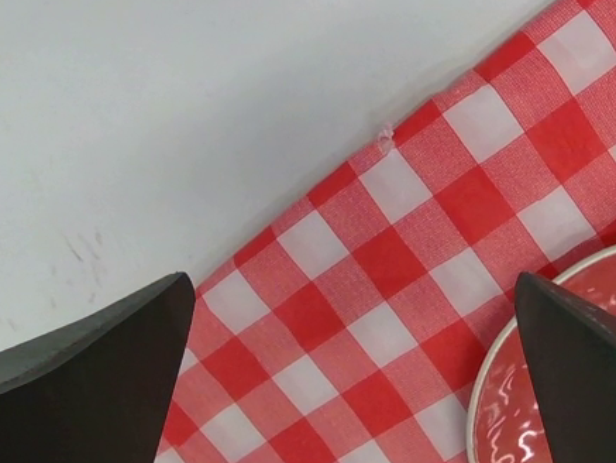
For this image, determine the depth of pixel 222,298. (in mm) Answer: 324 millimeters
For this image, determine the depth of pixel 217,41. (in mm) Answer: 318 millimeters
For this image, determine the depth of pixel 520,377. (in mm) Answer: 281 millimeters
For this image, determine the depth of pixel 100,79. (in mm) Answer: 340 millimeters
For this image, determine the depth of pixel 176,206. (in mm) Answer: 340 millimeters
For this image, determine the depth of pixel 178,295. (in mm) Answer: 145 millimeters
